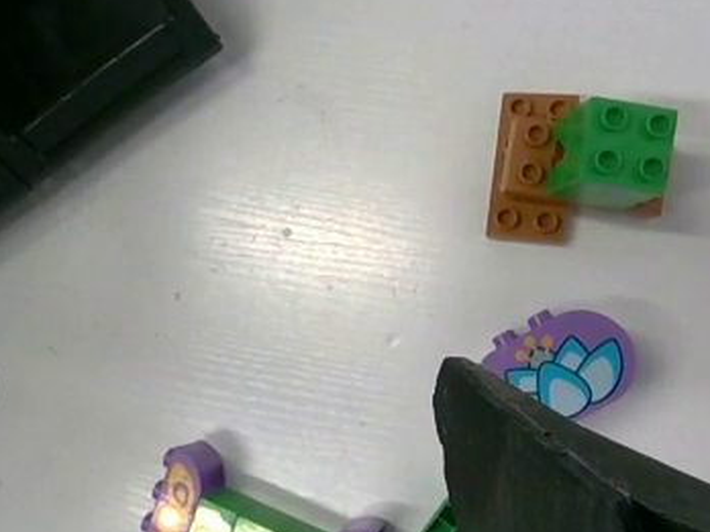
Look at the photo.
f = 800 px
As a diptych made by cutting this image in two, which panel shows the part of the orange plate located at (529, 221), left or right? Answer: Right
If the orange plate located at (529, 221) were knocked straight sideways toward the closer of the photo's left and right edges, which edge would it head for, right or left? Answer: Right
